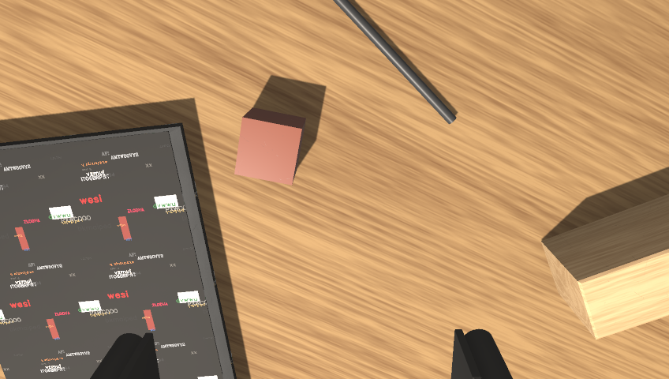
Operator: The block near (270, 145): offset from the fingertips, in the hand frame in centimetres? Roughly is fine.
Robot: Left by 3 cm; up by 2 cm; forward by 15 cm
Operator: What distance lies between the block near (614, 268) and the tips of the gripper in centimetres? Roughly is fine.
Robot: 21 cm
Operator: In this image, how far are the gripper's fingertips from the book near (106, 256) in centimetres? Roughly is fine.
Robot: 21 cm
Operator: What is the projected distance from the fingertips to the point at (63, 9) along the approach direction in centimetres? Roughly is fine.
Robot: 19 cm
